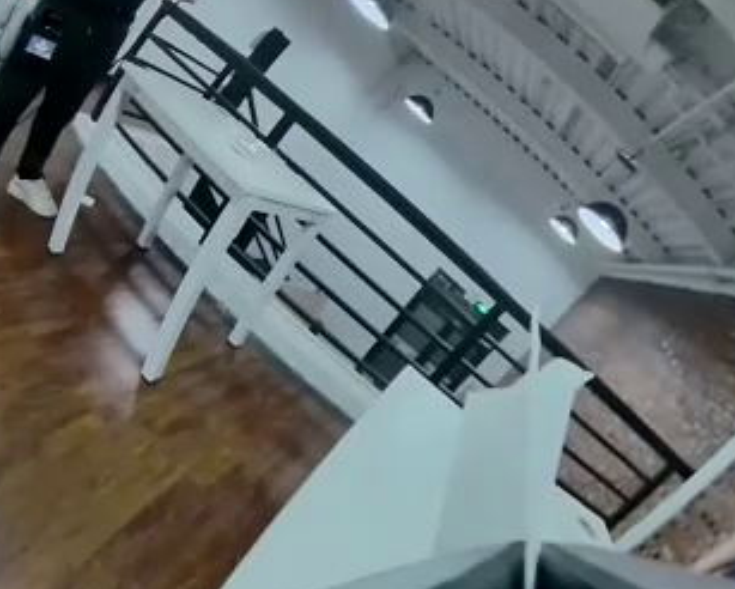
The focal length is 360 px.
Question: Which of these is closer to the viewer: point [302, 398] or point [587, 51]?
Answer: point [302, 398]

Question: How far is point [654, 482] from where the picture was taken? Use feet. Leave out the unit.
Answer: 4.2

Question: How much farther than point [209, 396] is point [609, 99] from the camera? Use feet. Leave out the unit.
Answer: 3.0

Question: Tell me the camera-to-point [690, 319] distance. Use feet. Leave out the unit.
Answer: 6.9

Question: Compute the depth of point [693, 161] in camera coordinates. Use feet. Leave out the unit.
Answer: 6.5

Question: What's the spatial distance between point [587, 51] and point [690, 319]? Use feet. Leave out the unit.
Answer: 7.5

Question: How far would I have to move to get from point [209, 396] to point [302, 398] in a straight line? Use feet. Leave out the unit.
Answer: 1.4

